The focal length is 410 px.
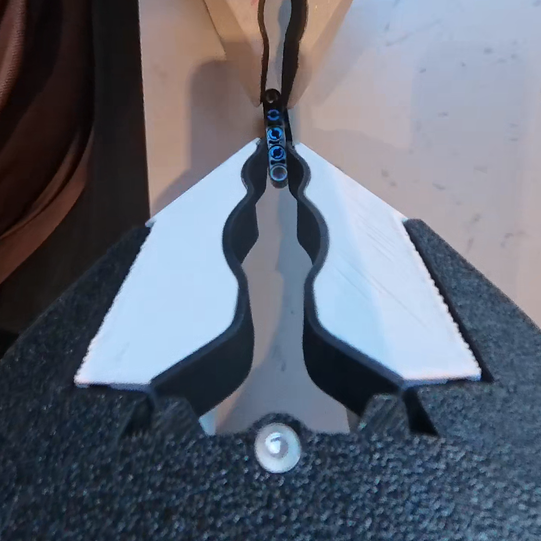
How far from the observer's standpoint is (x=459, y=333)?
0.243 ft

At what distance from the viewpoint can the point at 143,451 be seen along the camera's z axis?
2.26 inches

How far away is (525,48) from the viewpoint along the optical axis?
17.2cm

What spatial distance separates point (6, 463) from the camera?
0.06 metres

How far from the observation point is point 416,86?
17.6cm

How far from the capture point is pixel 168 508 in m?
0.05

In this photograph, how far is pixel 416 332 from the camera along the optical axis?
2.93 inches

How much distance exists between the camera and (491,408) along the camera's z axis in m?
0.07
